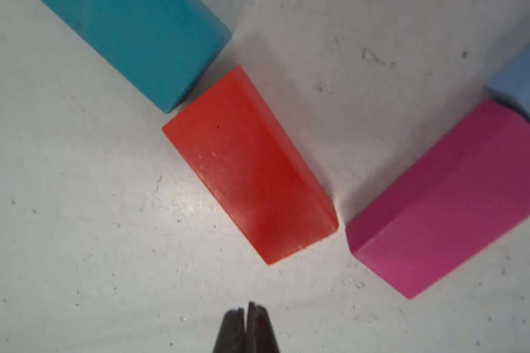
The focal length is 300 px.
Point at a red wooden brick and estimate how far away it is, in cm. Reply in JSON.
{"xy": [227, 134], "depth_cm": 9.2}
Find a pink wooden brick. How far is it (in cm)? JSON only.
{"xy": [495, 171], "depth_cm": 8.4}
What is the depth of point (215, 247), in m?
0.130
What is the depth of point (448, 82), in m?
0.093
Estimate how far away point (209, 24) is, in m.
0.083
